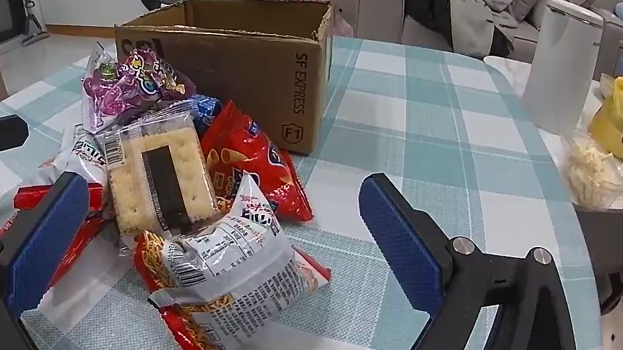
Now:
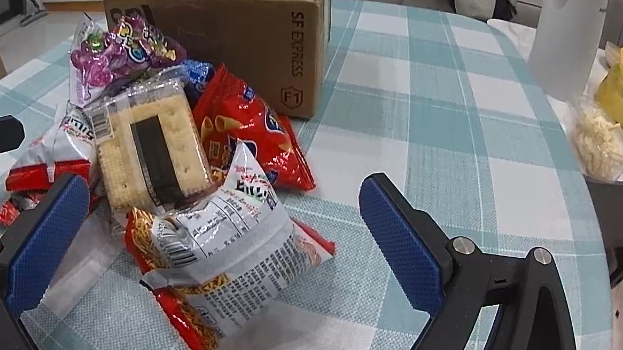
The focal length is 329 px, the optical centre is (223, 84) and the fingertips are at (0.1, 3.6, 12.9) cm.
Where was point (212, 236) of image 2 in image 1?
[220, 258]
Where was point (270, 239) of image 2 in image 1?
[272, 263]
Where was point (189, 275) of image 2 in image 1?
[196, 294]
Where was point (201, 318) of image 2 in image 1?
[205, 335]
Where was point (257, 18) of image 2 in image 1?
[263, 57]
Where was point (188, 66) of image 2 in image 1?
[196, 100]
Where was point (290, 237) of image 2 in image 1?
[290, 262]
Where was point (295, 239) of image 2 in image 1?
[295, 264]
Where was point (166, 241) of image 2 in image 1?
[176, 262]
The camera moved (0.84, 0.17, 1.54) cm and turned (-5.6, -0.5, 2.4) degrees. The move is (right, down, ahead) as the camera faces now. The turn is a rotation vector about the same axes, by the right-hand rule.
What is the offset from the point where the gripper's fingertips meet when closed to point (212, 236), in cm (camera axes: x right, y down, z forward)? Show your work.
Same point in image 1: (220, 258)
Lens distortion: too large to triangulate
Estimated depth ≈ 14.0 cm
Right of the camera ≈ -0.5 cm
Down from the camera ≈ 7.0 cm
From the fingertips = (right, down, depth) - fingertips = (-0.5, 7.0, 14.0) - (0.1, 3.6, 12.9) = (-0.6, 3.4, 1.1) cm
Between the fingers? no
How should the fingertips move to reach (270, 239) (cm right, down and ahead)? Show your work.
Same point in image 1: (272, 263)
Lens distortion: too large to triangulate
Estimated depth ≈ 14.7 cm
Right of the camera ≈ 2.3 cm
Down from the camera ≈ 7.6 cm
From the fingertips = (right, down, depth) - fingertips = (2.3, 7.6, 14.7) - (0.1, 3.6, 12.9) = (2.2, 4.0, 1.8) cm
Between the fingers? no
